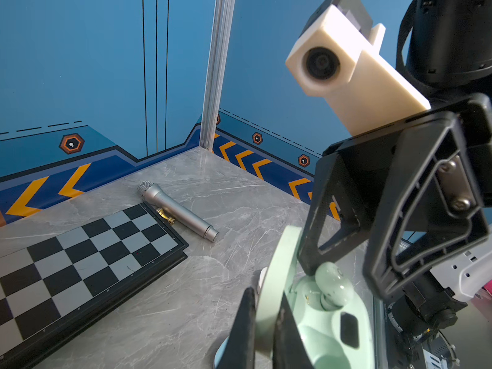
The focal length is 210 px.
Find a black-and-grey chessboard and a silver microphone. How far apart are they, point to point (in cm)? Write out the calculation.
Black-and-grey chessboard: at (51, 287), depth ≈ 30.3 cm
Silver microphone: at (149, 190), depth ≈ 50.6 cm
Offset in the image plane ≈ 12.9 cm
Depth offset = 50.6 - 30.3 = 20.3 cm
Straight-line distance = √(offset in the image plane² + depth offset²) = √(12.9² + 20.3²) = 24.1 cm
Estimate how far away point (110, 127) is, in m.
0.52
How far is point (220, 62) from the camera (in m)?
0.73
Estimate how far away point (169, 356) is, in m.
0.31
